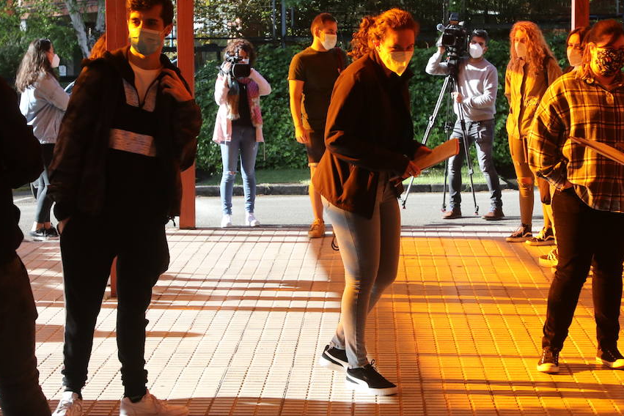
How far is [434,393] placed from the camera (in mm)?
5824

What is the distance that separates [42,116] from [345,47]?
1156 cm

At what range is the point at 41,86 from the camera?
11.1m

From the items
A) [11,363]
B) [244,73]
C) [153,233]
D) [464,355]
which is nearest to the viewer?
[11,363]

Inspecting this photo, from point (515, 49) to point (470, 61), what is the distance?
2.58 metres

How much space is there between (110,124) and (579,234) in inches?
94.9

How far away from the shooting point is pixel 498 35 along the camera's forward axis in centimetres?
2220

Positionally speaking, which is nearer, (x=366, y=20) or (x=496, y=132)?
(x=366, y=20)

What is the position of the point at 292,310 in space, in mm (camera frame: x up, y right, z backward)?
(-657, -122, -7908)

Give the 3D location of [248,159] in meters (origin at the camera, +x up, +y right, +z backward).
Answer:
(0.47, -0.61, -11.99)

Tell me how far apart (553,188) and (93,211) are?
241 cm

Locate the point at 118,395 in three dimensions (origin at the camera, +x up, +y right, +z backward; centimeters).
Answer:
(-89, -92, -587)

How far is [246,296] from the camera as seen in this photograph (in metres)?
8.38

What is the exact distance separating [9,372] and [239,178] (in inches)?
593

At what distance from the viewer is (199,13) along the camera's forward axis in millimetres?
22943

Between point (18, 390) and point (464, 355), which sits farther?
point (464, 355)

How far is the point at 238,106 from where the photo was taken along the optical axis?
38.7 ft

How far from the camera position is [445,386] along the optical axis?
19.5ft

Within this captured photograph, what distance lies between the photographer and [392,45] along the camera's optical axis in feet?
18.5

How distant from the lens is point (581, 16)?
33.6 feet

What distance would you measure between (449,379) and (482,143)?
21.1 feet

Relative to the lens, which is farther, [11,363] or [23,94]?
[23,94]

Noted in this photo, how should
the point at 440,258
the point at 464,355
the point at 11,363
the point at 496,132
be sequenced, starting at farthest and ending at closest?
the point at 496,132 → the point at 440,258 → the point at 464,355 → the point at 11,363
